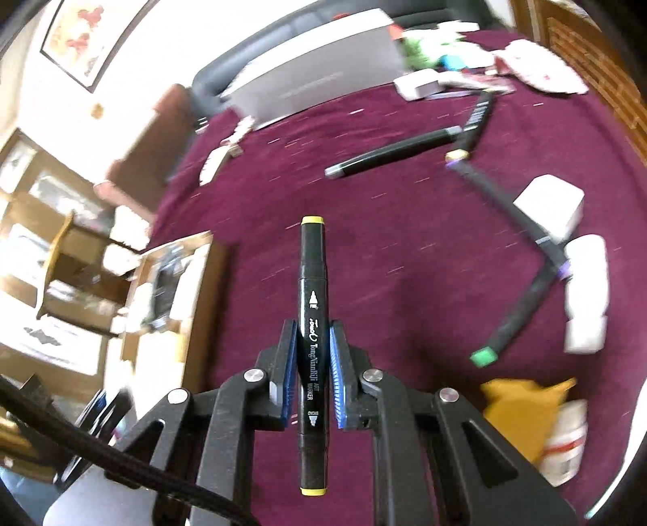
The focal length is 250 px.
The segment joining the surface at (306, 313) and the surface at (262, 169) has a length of 28 cm.
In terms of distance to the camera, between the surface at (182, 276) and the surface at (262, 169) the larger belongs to the surface at (262, 169).
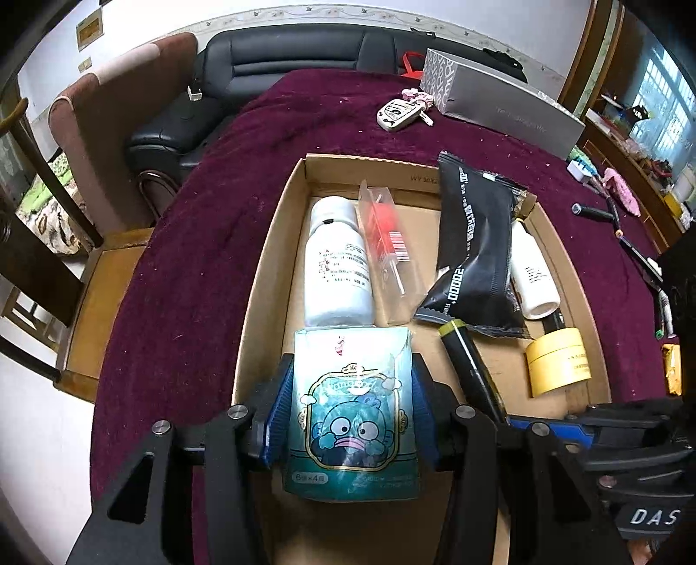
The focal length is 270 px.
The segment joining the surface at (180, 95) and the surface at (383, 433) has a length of 154 cm.
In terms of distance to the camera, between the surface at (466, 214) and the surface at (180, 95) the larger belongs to the surface at (180, 95).
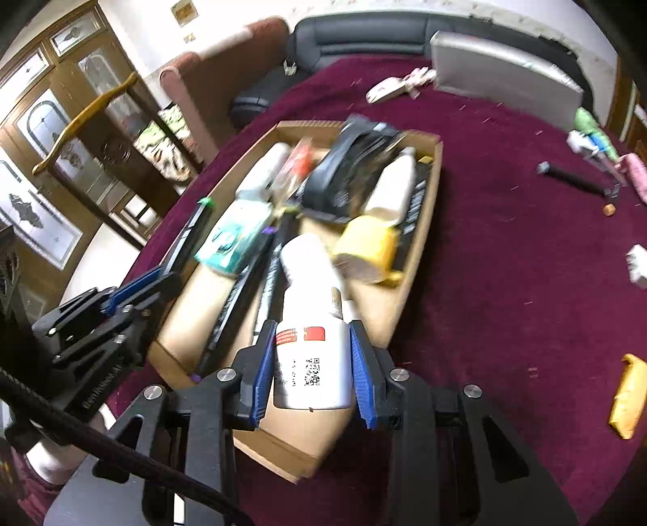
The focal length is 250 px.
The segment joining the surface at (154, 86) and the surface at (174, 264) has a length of 334 cm.
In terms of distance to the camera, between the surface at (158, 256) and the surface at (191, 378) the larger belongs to the surface at (158, 256).
